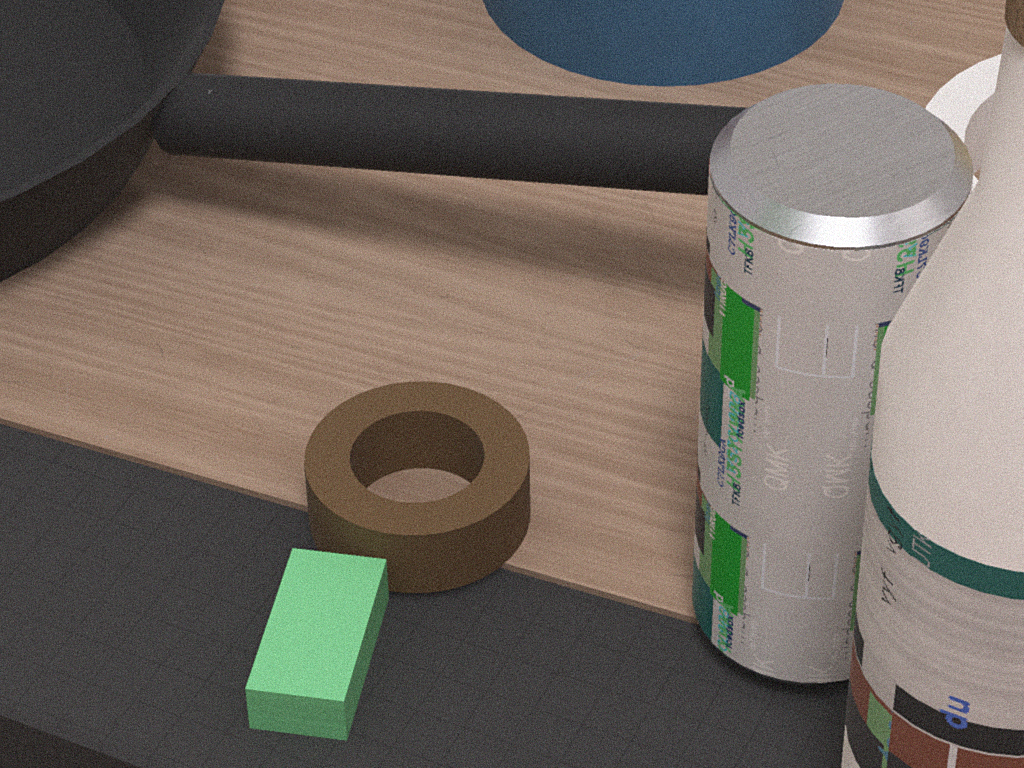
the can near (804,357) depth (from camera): 23 in
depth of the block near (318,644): 25 in
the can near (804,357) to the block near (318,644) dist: 5 in
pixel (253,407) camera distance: 28 in
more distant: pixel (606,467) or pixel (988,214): Pixel (606,467)
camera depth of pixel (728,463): 24 in
